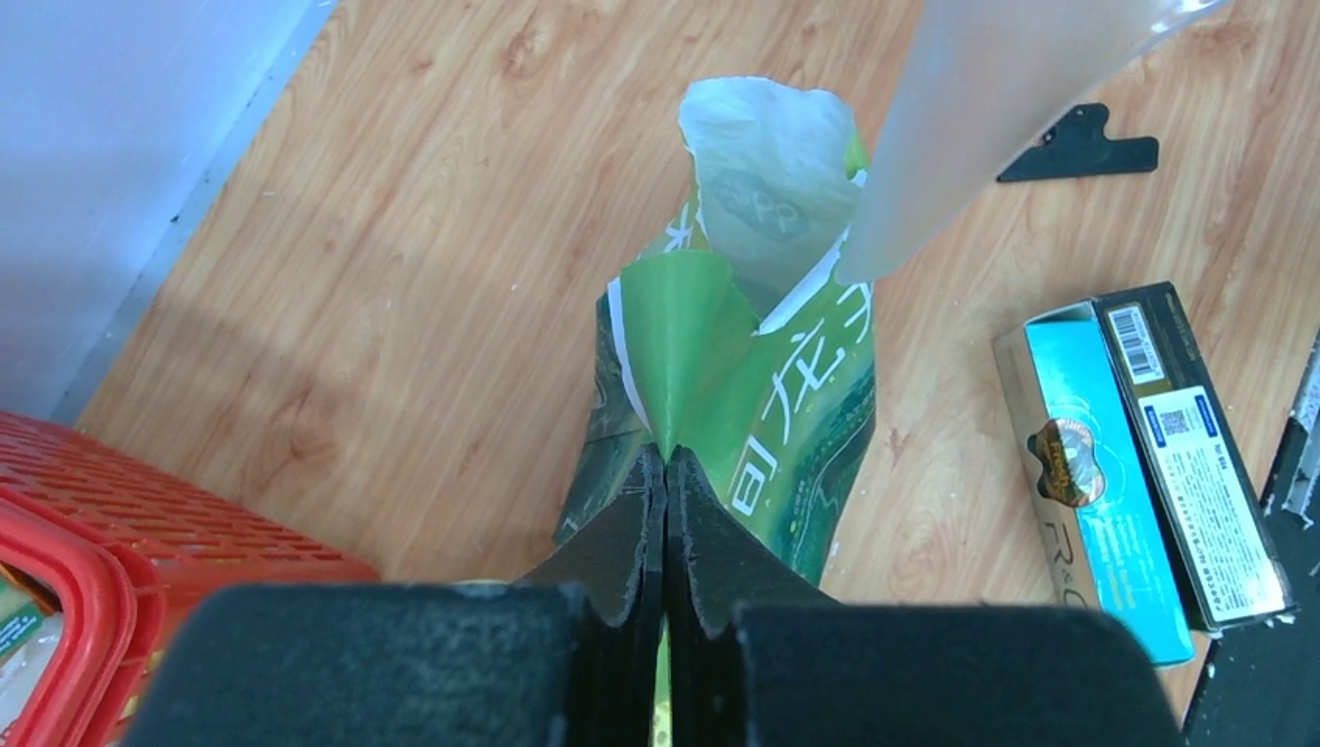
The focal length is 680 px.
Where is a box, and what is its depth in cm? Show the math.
Location: (1147, 509)
Opposite edges: (1068, 307), (1187, 626)
Span in the image = sqrt((1187 - 1068)^2 + (626 - 307)^2) = 340 px
Actual span ≈ 18.2 cm
Depth = focal length * actual span / span in the image = 680 * 18.2 / 340 = 36.4 cm
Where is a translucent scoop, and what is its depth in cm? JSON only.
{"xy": [1011, 58], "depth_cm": 12.2}
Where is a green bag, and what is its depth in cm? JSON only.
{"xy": [690, 343], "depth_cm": 14.4}
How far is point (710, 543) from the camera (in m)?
0.091
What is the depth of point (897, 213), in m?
0.158
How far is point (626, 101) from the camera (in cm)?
47.1
